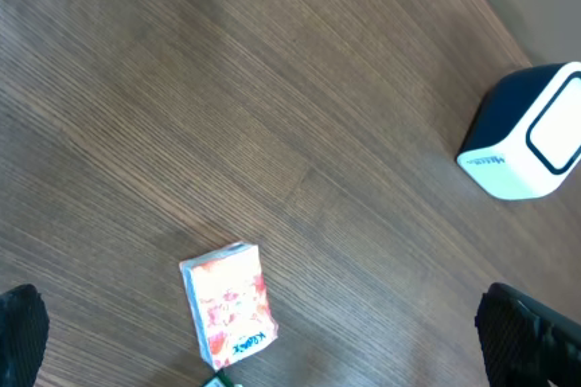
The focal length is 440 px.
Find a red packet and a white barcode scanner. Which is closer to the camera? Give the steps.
Red packet: pixel (223, 278), depth ≈ 29.2 cm
White barcode scanner: pixel (542, 117), depth ≈ 39.2 cm
Compare the depths: 29.2 < 39.2
Answer: red packet
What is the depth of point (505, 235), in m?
0.473
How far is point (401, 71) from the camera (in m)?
0.414
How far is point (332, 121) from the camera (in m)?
0.374
